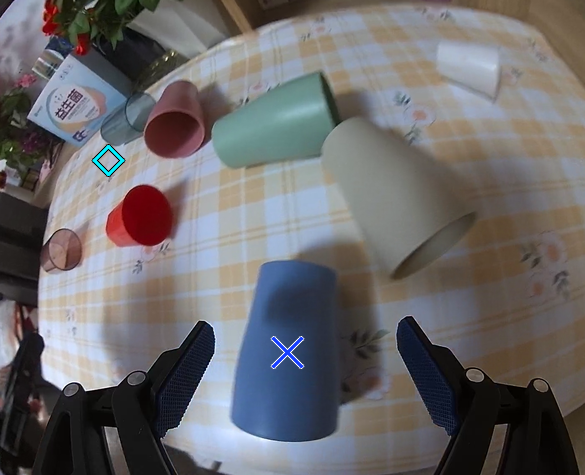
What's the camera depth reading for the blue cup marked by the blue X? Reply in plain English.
The blue cup marked by the blue X has a depth from the camera of 13.0 centimetres.
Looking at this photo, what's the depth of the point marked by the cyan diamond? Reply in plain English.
The point marked by the cyan diamond is at a depth of 38.4 centimetres.
